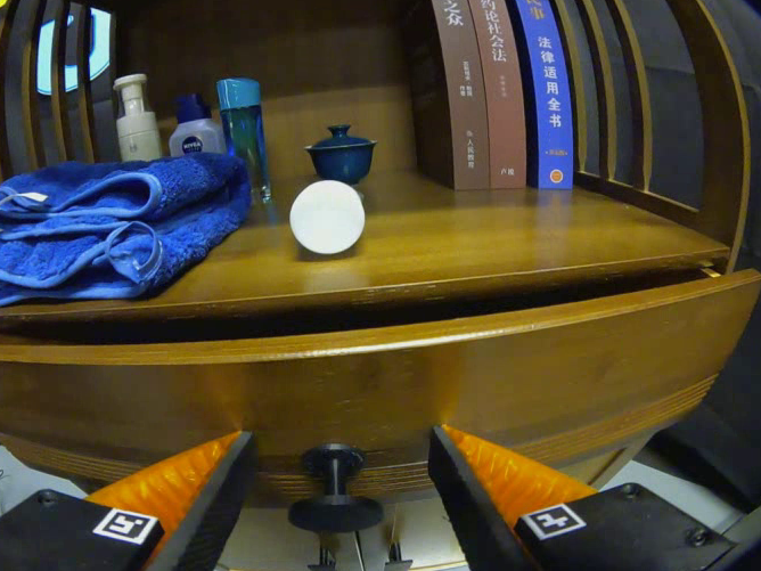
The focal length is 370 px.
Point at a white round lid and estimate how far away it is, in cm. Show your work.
Location: (328, 219)
Edge pixels: (289, 217), (365, 217)
Size in the image = 365 - 289 = 76 px
Physical size: about 3.5 cm
Depth = focal length * physical size / size in the image = 370 * 3.5 / 76 = 17.0 cm
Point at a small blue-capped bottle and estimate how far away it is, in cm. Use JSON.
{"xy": [237, 90], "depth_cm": 28.0}
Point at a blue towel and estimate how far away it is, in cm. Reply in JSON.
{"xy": [146, 204], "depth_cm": 16.2}
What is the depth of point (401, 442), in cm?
13.3
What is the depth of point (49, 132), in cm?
25.1
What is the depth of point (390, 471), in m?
0.139
